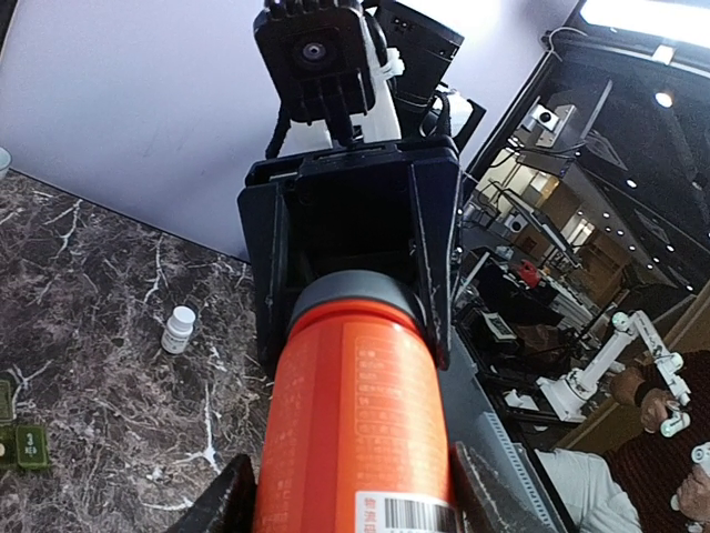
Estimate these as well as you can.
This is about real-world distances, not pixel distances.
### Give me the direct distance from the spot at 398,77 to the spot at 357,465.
It comes to 202 millimeters.

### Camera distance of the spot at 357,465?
Looks like 70 millimeters.

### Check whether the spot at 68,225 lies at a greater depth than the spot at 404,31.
Yes.

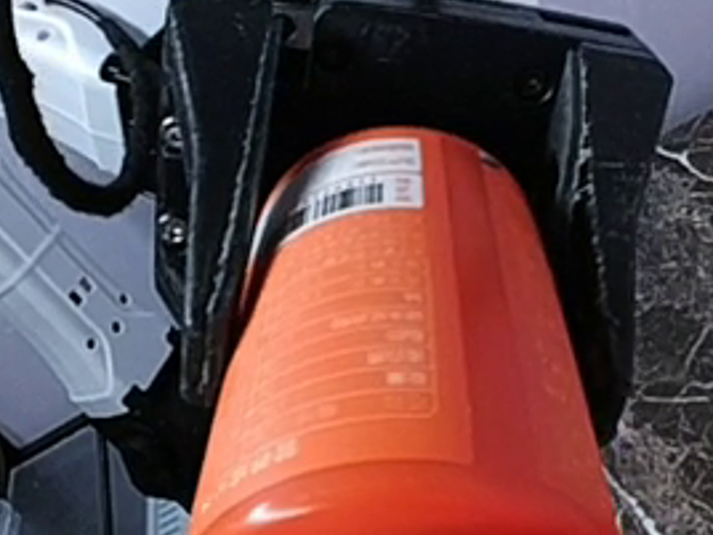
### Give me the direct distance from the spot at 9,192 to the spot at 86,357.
It comes to 100 millimeters.

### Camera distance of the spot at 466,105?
Looks like 178 millimeters.

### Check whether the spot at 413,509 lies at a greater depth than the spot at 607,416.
No.

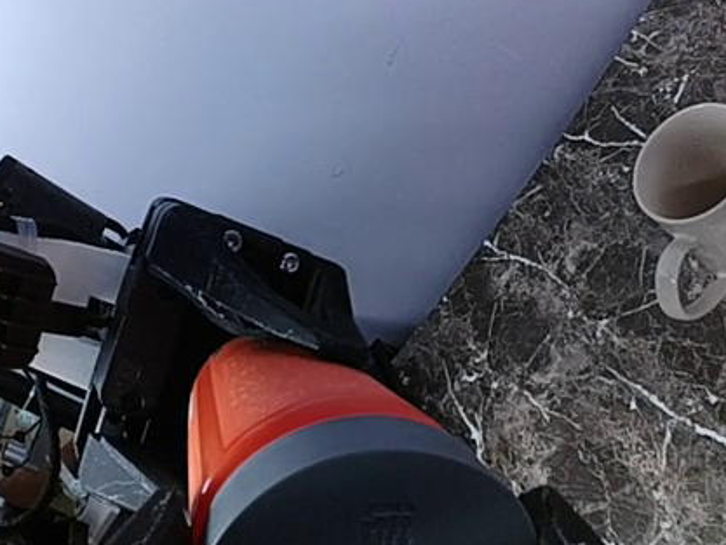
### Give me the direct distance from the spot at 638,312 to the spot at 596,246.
It comes to 96 millimeters.

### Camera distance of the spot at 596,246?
Looks like 558 millimeters.

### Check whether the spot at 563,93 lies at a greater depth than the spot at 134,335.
Yes.

